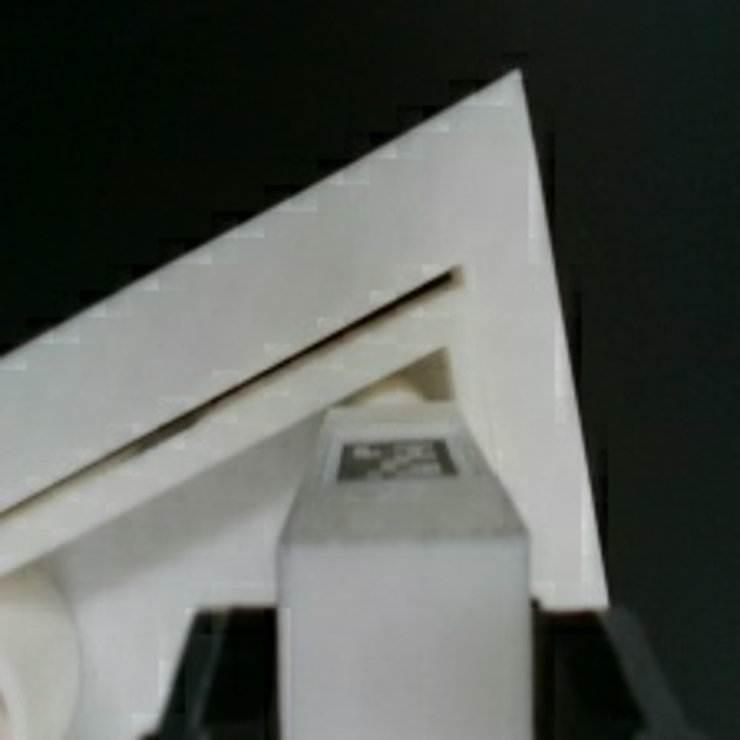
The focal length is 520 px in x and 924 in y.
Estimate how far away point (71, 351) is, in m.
0.124
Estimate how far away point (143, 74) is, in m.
0.148
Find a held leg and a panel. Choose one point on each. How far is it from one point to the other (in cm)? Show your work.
Held leg: at (404, 546), depth ≈ 6.2 cm
Panel: at (298, 332), depth ≈ 12.2 cm
Offset across the image ≈ 2.7 cm
Depth offset = 12.2 - 6.2 = 6.0 cm
Total distance = sqrt(offset across the image^2 + depth offset^2) = sqrt(2.7^2 + 6.0^2) = 6.6 cm
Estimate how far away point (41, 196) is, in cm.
15.0
